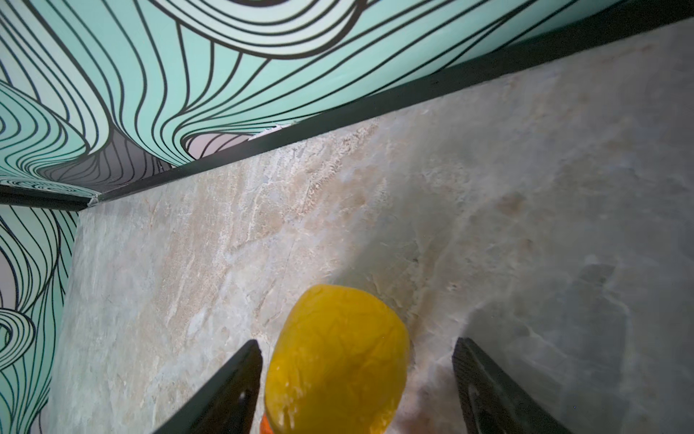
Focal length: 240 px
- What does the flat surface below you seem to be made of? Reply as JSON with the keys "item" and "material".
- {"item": "flat surface", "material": "stone or a marble-look material"}
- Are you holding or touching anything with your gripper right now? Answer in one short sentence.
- A yellow object is between my open fingers, but I don't appear to be gripping it.
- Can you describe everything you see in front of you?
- A rounded yellow object, with a bit of orange showing at its lower left, is near the bottom of the view between two dark gripper fingers. It is on a mottled grey and beige surface that looks like stone. Along the top and left are panels with a wavy black-line pattern in mint green, white, grey and pale pink, with a dark strip along the base of the top one.
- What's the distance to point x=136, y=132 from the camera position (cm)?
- 25 cm
